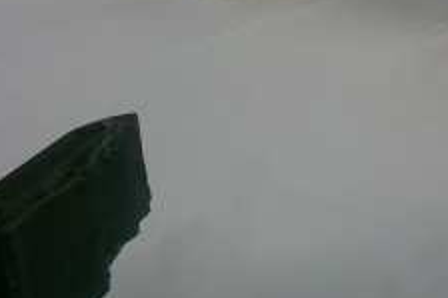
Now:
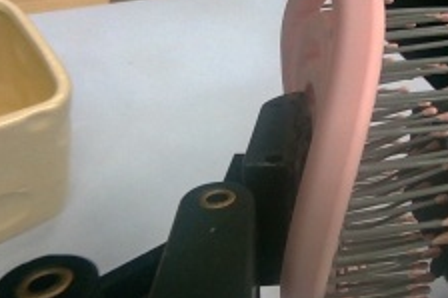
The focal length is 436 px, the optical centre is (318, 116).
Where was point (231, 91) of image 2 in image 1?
out of view
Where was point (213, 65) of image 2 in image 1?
out of view
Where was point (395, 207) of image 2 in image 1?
out of view
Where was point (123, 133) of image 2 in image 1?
out of view
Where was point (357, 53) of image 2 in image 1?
out of view
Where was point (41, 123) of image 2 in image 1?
out of view
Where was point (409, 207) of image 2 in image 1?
out of view
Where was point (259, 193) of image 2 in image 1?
on the gripper
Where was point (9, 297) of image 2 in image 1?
on the gripper
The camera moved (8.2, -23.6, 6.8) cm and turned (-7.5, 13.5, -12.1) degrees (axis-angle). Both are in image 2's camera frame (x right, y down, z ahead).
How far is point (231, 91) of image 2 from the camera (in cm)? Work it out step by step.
In image 1: out of view, so can't triangulate
Depth by eye ≈ 38.8 cm
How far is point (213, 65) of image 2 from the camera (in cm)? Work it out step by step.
In image 1: out of view, so can't triangulate
Depth by eye ≈ 39.9 cm
